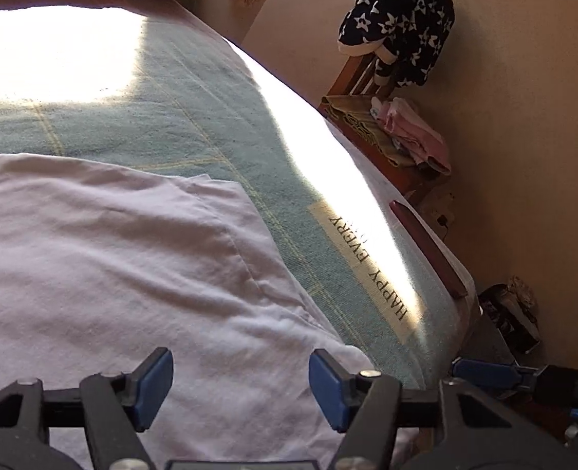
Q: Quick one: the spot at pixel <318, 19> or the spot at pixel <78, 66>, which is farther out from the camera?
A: the spot at pixel <318, 19>
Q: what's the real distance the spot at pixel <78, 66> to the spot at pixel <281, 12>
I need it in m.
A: 1.559 m
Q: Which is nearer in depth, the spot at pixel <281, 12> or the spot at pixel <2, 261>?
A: the spot at pixel <2, 261>
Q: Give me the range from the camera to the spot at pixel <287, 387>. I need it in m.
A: 0.208 m
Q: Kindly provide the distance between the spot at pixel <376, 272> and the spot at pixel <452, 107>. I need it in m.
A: 1.185 m
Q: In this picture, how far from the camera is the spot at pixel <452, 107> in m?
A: 1.301 m
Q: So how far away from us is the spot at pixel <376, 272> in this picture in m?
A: 0.382 m
